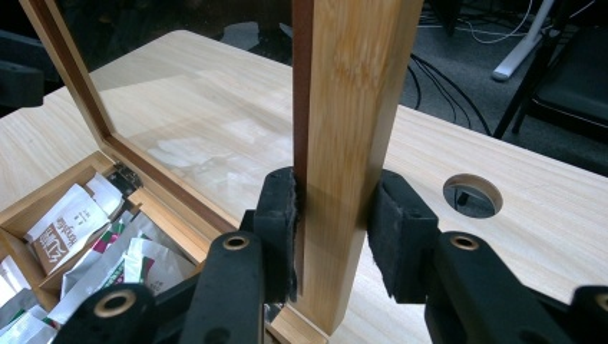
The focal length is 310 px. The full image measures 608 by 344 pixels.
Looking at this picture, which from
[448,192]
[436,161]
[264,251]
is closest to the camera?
[264,251]

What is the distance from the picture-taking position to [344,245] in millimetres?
94

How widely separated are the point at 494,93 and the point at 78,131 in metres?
1.468

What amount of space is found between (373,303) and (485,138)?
21.7 centimetres

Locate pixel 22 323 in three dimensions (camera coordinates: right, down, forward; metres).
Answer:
(-0.139, 0.075, 0.154)

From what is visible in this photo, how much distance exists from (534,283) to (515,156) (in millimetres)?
132

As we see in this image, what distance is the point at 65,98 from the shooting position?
17.47 inches

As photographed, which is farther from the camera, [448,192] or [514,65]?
[514,65]

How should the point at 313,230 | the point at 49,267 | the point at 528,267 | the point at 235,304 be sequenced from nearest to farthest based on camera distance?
the point at 235,304 < the point at 313,230 < the point at 49,267 < the point at 528,267

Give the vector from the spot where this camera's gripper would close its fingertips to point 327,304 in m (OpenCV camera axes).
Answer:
(0.001, 0.047, 0.012)

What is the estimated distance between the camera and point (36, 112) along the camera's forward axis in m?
0.425

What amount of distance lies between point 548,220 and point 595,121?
0.572 m

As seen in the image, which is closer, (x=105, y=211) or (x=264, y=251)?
(x=264, y=251)

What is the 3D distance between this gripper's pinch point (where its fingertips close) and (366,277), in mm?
154

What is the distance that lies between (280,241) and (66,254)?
195 millimetres

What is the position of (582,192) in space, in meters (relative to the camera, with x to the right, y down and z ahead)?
(0.248, 0.019, 0.274)

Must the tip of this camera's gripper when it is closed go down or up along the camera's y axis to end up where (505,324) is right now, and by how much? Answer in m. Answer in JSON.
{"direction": "down", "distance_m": 0.017}

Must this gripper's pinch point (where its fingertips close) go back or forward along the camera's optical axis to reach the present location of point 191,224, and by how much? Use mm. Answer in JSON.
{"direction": "forward", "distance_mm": 83}

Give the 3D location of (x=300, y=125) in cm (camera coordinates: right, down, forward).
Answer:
(-0.1, -1.2, 8.1)

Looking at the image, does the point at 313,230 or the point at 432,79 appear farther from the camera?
the point at 432,79

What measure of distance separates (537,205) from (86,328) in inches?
12.78

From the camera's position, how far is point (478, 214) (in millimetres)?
276

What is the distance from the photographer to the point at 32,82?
176mm

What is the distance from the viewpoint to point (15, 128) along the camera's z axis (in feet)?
1.333

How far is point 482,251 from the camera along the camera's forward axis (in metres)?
0.065

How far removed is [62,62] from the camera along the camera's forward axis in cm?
19.3

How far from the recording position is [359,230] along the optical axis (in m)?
0.094
